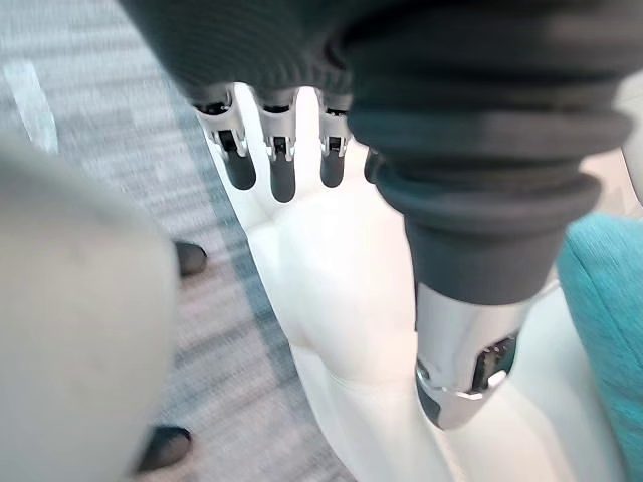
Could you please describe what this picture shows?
A robotic hand with dark, metal-jointed fingers is seen close up against a smooth white surface, with a grey streaked floor on the left and a teal fabric item on the right.
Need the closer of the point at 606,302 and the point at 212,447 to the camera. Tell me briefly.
I'd say the point at 606,302.
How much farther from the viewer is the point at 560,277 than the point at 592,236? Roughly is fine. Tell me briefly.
About 1 inch.
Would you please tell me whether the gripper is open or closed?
It looks open, with fingers spread.
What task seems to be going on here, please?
The robotic hand seems to be touching or handling a smooth white object, though the exact task isn't clear.
